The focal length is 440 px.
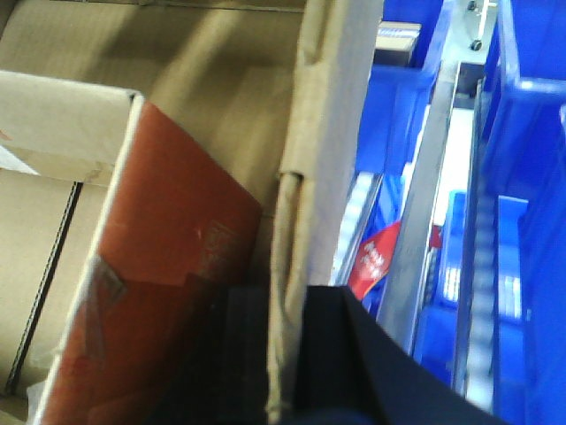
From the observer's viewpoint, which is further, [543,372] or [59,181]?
[543,372]

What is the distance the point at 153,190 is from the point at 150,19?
0.275 metres

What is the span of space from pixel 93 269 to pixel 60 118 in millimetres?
91

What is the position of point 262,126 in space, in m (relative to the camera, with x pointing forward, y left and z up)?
(0.301, 0.014, 0.050)

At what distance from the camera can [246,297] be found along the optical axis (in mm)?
99

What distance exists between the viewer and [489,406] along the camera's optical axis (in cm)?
40.2

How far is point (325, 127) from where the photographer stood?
3.80 inches

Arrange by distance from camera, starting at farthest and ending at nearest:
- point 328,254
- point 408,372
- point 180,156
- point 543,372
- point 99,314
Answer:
point 543,372, point 328,254, point 180,156, point 99,314, point 408,372

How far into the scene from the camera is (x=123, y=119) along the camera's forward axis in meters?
0.151

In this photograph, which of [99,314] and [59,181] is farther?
[59,181]

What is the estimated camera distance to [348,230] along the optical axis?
587mm

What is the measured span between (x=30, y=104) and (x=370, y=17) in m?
0.132

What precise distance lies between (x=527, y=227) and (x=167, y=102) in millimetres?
458

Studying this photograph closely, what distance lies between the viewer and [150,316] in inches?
4.89

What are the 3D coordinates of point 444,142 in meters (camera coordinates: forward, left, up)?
(0.621, -0.230, 0.080)

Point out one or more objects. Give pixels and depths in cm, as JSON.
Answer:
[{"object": "box", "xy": [169, 257], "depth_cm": 12.8}]

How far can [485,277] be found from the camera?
50.6cm

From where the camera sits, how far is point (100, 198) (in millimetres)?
296
